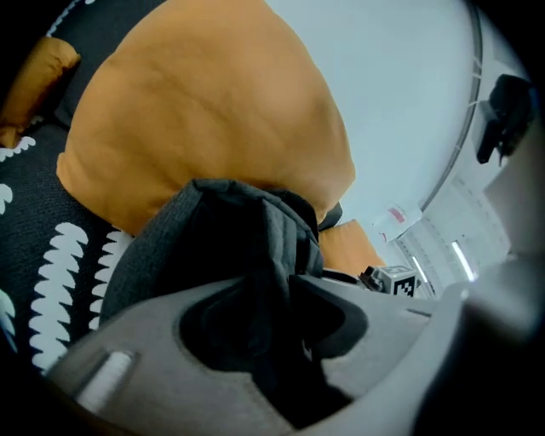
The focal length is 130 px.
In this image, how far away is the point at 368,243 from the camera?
539mm

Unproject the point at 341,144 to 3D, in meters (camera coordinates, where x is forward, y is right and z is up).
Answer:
(0.186, 0.117, 0.122)

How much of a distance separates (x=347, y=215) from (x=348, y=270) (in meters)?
0.56

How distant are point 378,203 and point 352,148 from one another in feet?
2.36

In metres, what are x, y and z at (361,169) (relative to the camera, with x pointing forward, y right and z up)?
(0.561, 0.458, 0.238)

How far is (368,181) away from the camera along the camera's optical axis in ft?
2.13

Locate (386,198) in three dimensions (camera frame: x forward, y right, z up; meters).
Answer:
(0.881, 0.974, 0.149)

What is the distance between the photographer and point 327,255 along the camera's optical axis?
51.2cm

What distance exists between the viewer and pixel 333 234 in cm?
57.6

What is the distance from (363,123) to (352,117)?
0.07m

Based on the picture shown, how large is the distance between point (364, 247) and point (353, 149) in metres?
0.45

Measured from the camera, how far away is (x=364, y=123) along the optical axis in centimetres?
37.9

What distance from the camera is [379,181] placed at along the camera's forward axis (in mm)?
680

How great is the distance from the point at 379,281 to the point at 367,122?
1.839ft

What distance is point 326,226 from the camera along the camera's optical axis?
0.65 m

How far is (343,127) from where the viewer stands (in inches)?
6.91

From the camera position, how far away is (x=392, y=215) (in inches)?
34.53
